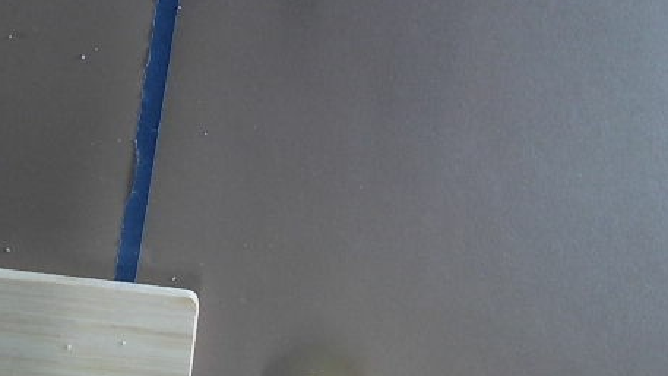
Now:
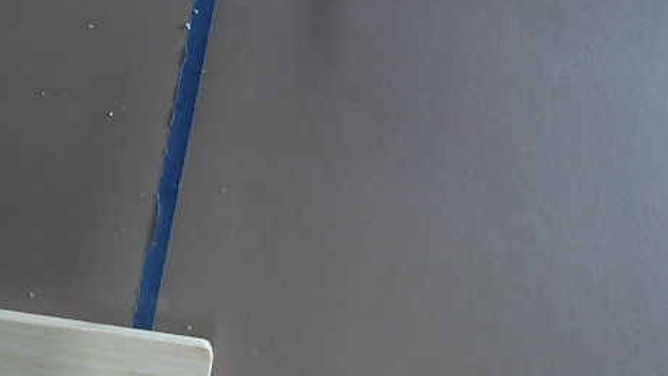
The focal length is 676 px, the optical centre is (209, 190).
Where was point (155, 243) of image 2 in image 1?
[135, 192]
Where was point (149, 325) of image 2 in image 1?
[132, 277]
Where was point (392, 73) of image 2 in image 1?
[380, 4]
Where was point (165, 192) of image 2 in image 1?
[144, 137]
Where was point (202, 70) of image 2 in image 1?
[178, 7]
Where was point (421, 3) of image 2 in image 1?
out of view
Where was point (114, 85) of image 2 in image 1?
[85, 25]
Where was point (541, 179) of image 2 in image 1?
[539, 111]
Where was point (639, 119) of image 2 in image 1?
[642, 45]
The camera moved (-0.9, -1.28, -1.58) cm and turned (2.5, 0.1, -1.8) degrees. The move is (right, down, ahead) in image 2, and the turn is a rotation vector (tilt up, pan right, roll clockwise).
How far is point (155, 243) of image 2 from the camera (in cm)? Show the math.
Match in image 1: (135, 192)
Lens distortion: small
Without the rotation = (135, 192) rotated by (-2.5, -0.1, 1.8) degrees = (133, 219)
Parallax in y = 219 - 243 = -24 px
Pixels from centre = 219 - 190 = 29 px
Depth = (focal length * move down - pixels from centre * move ahead) / parallax = (676 * (-1.28) - 29 * (-1.58)) / (-24) = (-865.28 - (-45.82)) / (-24) = -819.46 / (-24) = 34.1 cm
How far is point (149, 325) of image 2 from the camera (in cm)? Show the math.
Match in image 1: (132, 277)
Lens distortion: small
Without the rotation = (132, 277) rotated by (-2.5, -0.1, 1.8) degrees = (127, 305)
Parallax in x = 127 - 149 = -22 px
Pixels from centre = 127 - 209 = -82 px
Depth = (focal length * move right - pixels from centre * move ahead) / parallax = (676 * (-0.9) - (-82) * (-1.58)) / (-22) = (-608.4 - 129.56) / (-22) = -737.96 / (-22) = 33.5 cm
